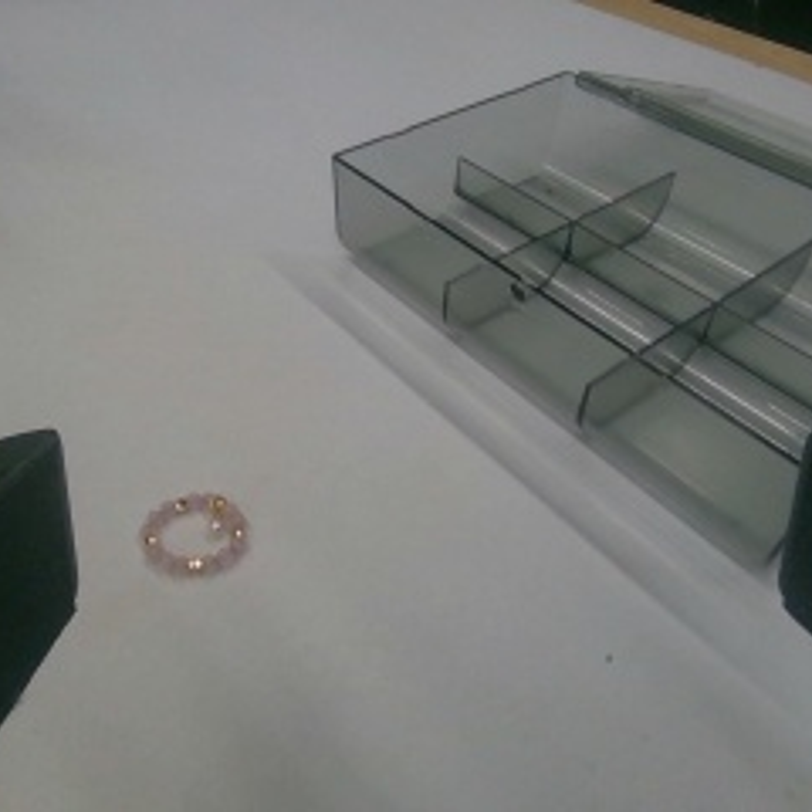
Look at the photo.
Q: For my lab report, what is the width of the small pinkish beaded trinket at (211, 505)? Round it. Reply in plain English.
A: A gripper closing on the small pinkish beaded trinket at (211, 505) needs an opening of about 0.03 meters.
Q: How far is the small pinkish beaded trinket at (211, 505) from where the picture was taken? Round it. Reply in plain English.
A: In this image, the depth of the small pinkish beaded trinket at (211, 505) is roughly 0.21 meters.
